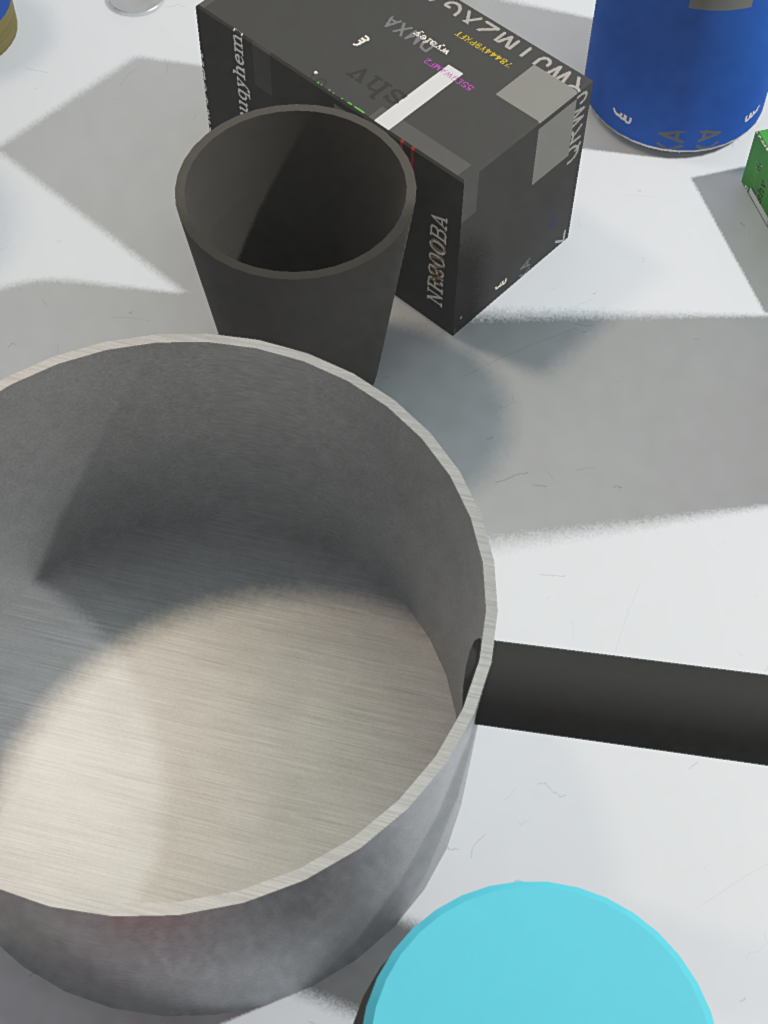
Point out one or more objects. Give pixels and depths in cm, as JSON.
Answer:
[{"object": "cup", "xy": [300, 221], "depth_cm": 53.2}]

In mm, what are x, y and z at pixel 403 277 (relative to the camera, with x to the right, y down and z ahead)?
(7, -86, 558)

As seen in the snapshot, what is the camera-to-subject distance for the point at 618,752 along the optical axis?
47.2 cm

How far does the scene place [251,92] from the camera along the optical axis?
0.55 m

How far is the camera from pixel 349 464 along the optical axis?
0.46 meters

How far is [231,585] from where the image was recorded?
0.50 m

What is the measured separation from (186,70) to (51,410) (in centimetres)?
24.6

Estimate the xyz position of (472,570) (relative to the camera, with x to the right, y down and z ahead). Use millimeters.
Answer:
(24, 16, 413)

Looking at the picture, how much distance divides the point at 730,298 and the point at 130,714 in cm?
27.1

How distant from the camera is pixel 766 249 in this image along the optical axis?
0.58 m

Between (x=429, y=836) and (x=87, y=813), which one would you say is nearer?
(x=429, y=836)

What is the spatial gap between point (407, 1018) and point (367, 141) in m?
0.29

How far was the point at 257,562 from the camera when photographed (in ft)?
1.65

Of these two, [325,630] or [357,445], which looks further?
[325,630]

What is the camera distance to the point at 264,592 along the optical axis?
1.629 feet

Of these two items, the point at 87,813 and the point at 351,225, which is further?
the point at 351,225

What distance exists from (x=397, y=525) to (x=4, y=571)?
0.411 ft

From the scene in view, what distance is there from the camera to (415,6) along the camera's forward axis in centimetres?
54.0
